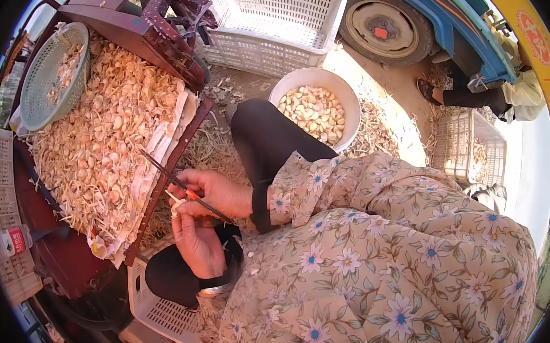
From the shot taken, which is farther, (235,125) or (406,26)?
(406,26)

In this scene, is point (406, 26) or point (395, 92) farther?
point (395, 92)

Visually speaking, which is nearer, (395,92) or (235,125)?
(235,125)

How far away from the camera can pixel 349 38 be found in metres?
0.75

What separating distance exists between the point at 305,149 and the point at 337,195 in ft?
0.46

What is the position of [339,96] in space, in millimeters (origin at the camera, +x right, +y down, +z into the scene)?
(214, -249, 600)

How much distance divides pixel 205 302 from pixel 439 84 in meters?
1.51

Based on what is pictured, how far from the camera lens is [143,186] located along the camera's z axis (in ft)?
1.20

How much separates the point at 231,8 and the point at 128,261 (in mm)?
1154

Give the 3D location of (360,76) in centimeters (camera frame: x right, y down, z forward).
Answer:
(40.9, -46.1, 80.7)

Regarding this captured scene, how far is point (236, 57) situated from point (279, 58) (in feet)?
0.68

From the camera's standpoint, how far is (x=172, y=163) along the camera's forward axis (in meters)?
0.39

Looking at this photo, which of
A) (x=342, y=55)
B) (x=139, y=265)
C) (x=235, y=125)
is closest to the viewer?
(x=235, y=125)

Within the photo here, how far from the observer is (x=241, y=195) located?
27.8 cm

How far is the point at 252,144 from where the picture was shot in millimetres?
373

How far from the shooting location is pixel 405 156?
2.668 feet

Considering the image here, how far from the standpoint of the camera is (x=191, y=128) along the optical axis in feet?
1.26

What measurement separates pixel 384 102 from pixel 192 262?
0.95m

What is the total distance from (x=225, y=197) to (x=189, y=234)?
0.286ft

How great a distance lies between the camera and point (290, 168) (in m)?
0.32

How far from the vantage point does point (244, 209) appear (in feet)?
0.91

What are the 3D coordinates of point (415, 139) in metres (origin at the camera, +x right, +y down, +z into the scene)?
(0.728, -0.168, 0.826)

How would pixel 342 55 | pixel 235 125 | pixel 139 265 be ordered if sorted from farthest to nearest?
1. pixel 342 55
2. pixel 139 265
3. pixel 235 125
